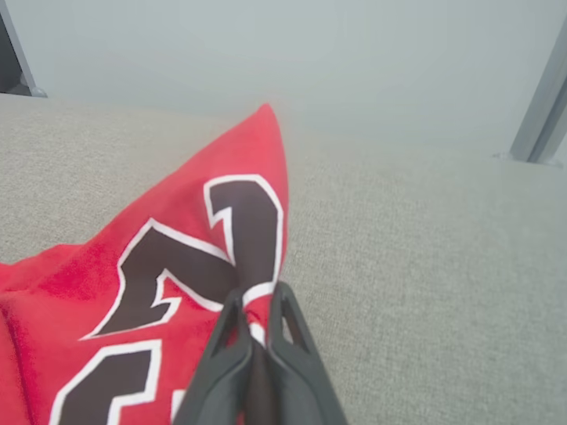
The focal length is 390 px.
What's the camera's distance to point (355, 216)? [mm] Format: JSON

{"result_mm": 273}

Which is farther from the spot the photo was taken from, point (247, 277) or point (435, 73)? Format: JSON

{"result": "point (435, 73)"}

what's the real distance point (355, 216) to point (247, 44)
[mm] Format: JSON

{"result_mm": 510}

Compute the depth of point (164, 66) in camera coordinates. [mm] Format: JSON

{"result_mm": 750}

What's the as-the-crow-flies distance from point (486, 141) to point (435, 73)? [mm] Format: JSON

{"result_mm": 139}

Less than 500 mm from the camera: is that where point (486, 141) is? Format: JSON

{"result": false}

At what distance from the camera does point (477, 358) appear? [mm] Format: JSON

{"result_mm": 186}

